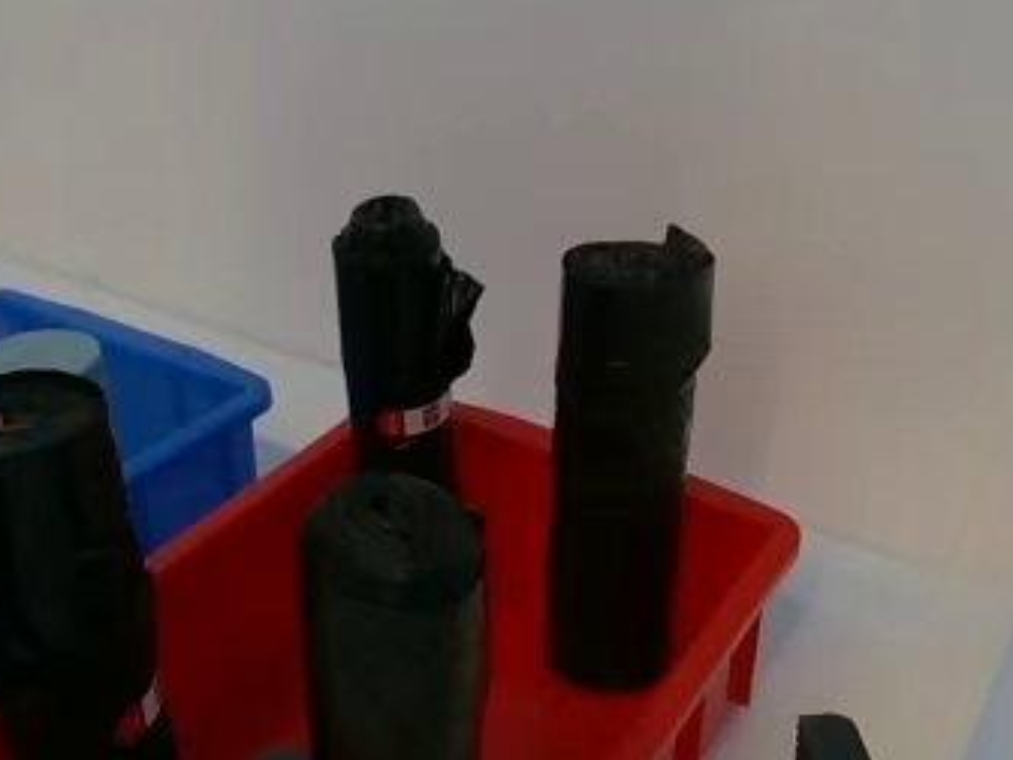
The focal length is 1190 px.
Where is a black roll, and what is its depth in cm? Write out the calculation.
Location: (637, 303)
Endpoints: (556, 452), (686, 459)
Size in pixels = sqrt((686 - 556)^2 + (459 - 452)^2) = 130 px
True size: about 4.2 cm
Depth = focal length * true size / size in pixels = 1190 * 4.2 / 130 = 38.4 cm
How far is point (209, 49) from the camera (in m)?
0.585
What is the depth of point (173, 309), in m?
0.680
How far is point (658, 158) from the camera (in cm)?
48.4
